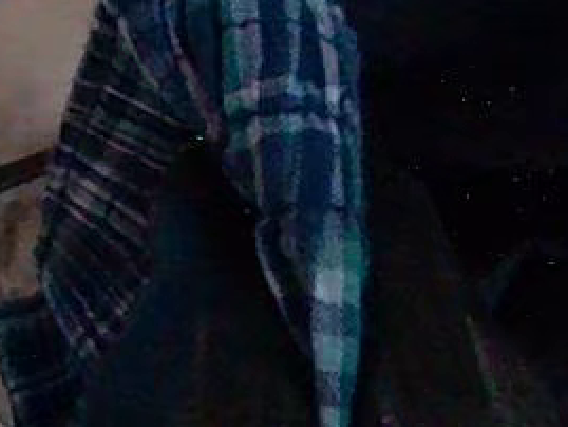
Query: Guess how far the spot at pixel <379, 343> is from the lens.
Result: 6.4 cm
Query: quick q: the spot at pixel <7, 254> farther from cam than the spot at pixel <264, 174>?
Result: Yes
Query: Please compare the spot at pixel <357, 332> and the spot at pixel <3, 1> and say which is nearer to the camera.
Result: The spot at pixel <357, 332>
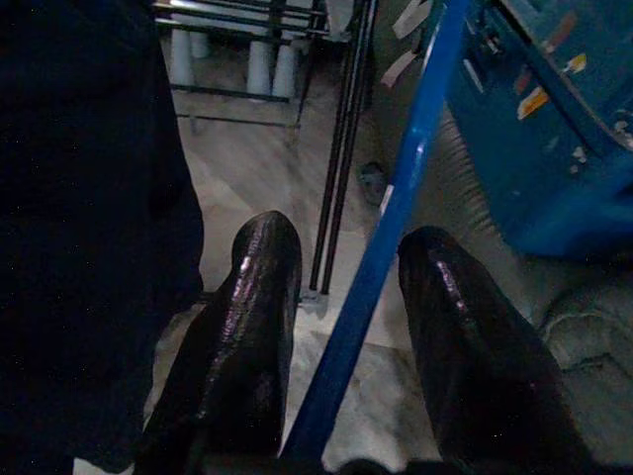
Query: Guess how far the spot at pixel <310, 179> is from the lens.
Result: 111.6 cm
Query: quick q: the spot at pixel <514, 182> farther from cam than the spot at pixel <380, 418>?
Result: No
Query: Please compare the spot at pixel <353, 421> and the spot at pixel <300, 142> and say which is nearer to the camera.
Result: The spot at pixel <353, 421>
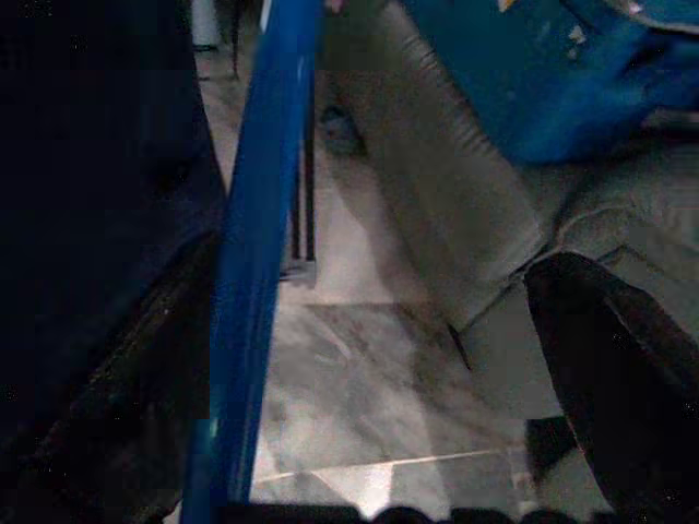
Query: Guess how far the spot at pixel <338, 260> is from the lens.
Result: 91.4 cm
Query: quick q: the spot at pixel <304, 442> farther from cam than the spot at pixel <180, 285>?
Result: Yes
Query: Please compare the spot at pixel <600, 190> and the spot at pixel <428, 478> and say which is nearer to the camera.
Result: The spot at pixel <600, 190>
